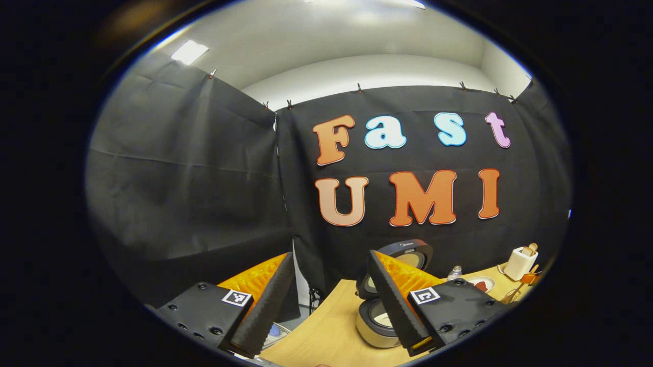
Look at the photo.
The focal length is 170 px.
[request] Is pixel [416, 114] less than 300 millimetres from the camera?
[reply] no
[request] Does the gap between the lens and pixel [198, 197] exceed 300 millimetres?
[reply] yes
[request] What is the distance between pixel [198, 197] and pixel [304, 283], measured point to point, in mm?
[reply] It comes to 1068 millimetres.
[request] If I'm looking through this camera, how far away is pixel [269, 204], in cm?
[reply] Pixel [269, 204] sits about 93.1 centimetres away.
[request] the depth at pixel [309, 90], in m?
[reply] It's about 1.107 metres away.
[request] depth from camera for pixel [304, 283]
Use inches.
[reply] Looks like 42.4 inches.
